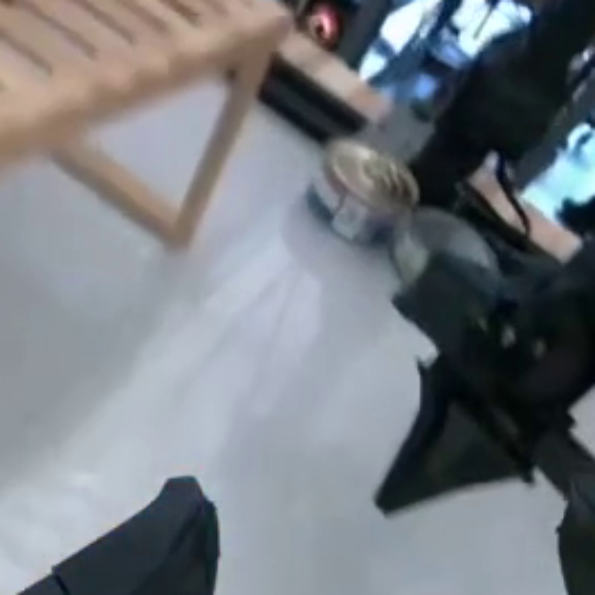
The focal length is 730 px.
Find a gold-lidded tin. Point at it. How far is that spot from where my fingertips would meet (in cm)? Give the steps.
Where the fingertips would meet: pixel (386, 518), depth ≈ 11.0 cm
Gold-lidded tin: pixel (364, 185), depth ≈ 58.8 cm
Ahead = object depth − fingertip depth = 58.8 − 11.0 = 47.8 cm
Right of the fingertips ≈ 2.7 cm
Down from the fingertips ≈ -18.6 cm
Total distance = √(ahead² + right² + down²) = √(47.8² + 2.7² + (-18.6)²) = 51.4 cm
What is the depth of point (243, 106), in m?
0.441
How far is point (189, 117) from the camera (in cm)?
60.8
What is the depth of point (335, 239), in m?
0.597
